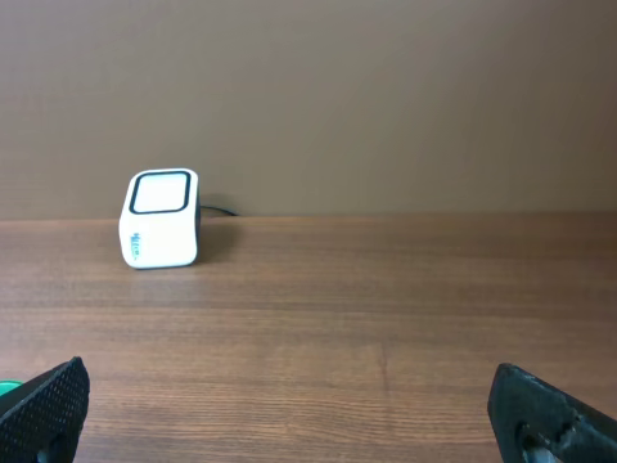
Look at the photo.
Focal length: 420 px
Question: What's the distance from my viewpoint to pixel [462, 390]?
A. 332 mm
B. 214 mm
C. 517 mm
D. 137 mm
Answer: A.

Question: From the camera, how far is pixel [256, 257]?
A. 524 mm
B. 917 mm
C. 300 mm
Answer: A.

Question: What's the straight distance from pixel [256, 257] over to pixel [125, 157]?
A. 536 mm
B. 125 mm
C. 259 mm
Answer: C.

